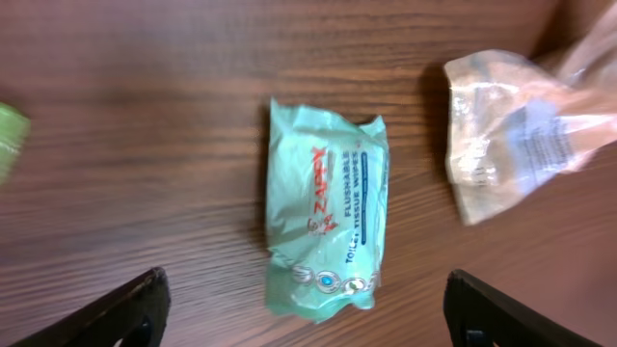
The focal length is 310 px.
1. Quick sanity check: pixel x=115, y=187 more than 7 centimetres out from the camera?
Yes.
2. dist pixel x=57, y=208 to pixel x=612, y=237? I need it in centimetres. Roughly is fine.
64 centimetres.
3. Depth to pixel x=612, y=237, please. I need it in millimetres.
451 millimetres.
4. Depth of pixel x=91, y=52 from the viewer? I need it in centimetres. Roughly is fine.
13 centimetres.
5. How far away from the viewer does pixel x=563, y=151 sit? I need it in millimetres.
217 millimetres.
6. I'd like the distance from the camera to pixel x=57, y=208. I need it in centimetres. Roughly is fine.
14 centimetres.
